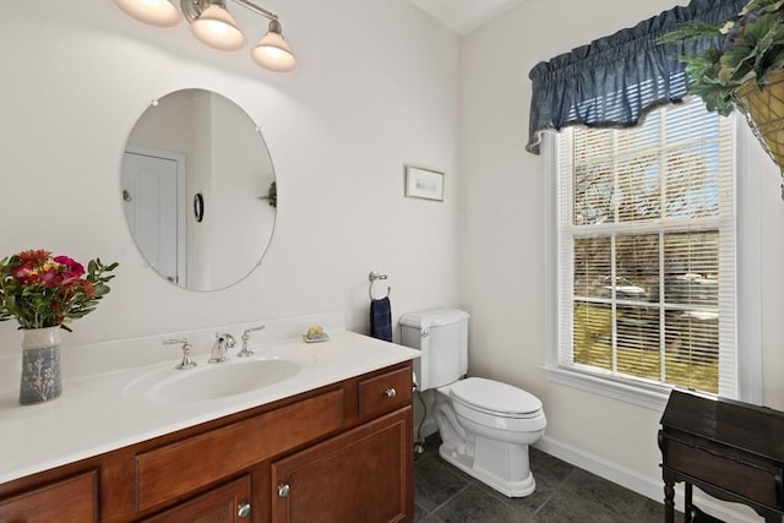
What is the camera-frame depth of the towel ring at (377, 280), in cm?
206.2
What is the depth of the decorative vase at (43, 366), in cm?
97.8
